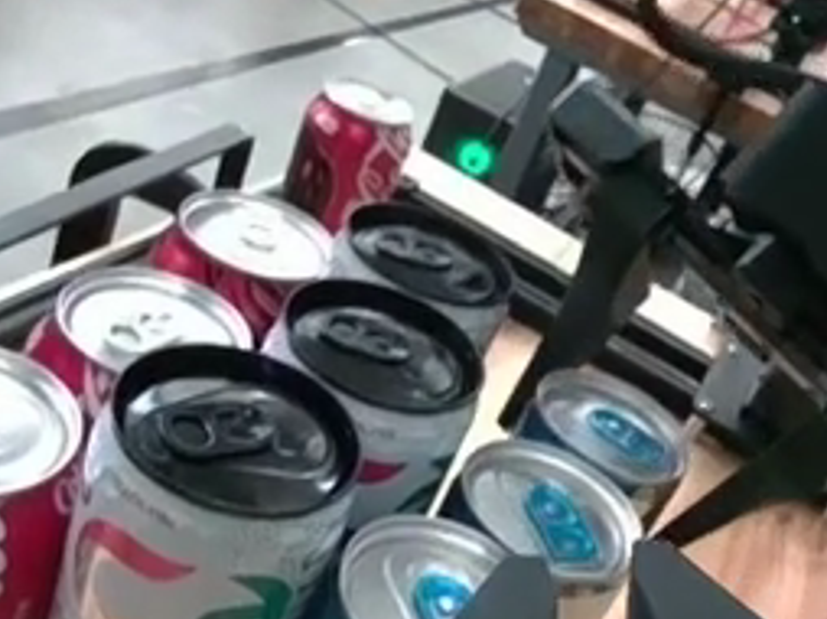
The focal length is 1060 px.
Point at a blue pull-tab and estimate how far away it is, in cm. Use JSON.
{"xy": [555, 513], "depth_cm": 26.9}
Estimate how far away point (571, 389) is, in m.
0.324
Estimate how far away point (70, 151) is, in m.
2.508
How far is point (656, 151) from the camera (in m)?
0.330
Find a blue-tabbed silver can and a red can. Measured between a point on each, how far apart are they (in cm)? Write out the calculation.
Blue-tabbed silver can: at (590, 415), depth ≈ 31.5 cm
Red can: at (353, 151), depth ≈ 61.4 cm
Offset in the image plane ≈ 18.5 cm
Depth offset = 61.4 - 31.5 = 29.9 cm
Straight-line distance = √(offset in the image plane² + depth offset²) = √(18.5² + 29.9²) = 35.2 cm
